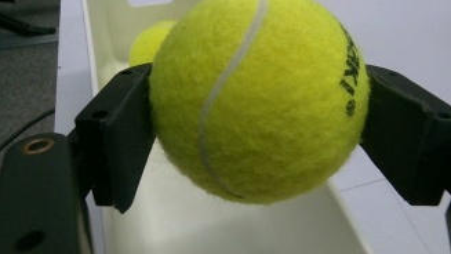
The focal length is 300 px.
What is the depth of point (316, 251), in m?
0.154
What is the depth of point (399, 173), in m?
0.088
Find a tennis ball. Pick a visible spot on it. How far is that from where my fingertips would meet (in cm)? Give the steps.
Where the fingertips would meet: at (248, 97), depth ≈ 10.8 cm
Tennis ball: at (261, 86), depth ≈ 7.6 cm
Forward = object depth - fingertip depth = 7.6 - 10.8 = -3.2 cm
Right of the fingertips ≈ 0.2 cm
Down from the fingertips ≈ -0.2 cm
Straight-line distance = sqrt(forward^2 + right^2 + down^2) = sqrt((-3.2)^2 + 0.2^2 + (-0.2)^2) = 3.2 cm
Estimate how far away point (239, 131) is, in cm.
7.9
